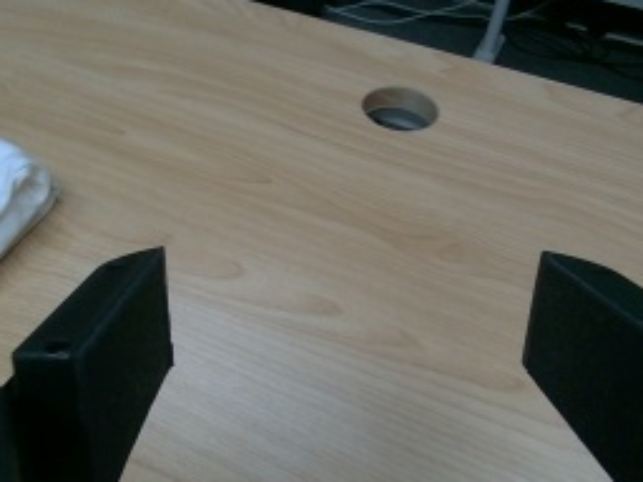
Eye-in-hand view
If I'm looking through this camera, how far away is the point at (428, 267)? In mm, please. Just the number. 270
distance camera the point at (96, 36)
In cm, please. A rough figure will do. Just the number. 40
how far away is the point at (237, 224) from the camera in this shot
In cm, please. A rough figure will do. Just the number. 28
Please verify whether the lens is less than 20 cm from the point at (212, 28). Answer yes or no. no
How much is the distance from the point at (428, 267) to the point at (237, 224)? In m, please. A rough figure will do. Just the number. 0.10
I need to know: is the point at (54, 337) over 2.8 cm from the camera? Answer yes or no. yes
